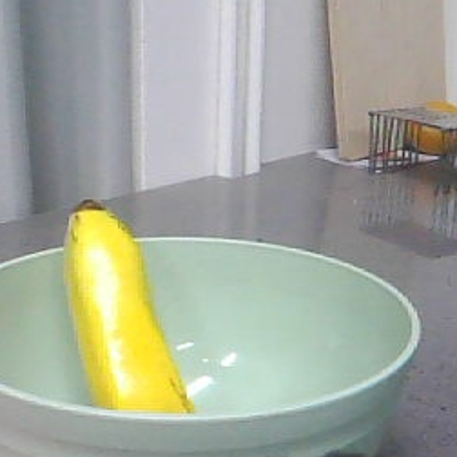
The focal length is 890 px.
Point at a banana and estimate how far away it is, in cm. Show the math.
Pixel: (131, 370)
Opposite edges: (74, 327), (151, 301)
Size in pixels = √((151 − 74)² + (327 − 301)²) = 81 px
Real size ≈ 3.8 cm
Depth = focal length × real size ÷ size in pixels = 890 × 3.8 ÷ 81 = 41.8 cm
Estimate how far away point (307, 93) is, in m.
1.089
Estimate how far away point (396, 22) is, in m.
1.168
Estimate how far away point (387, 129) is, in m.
1.166
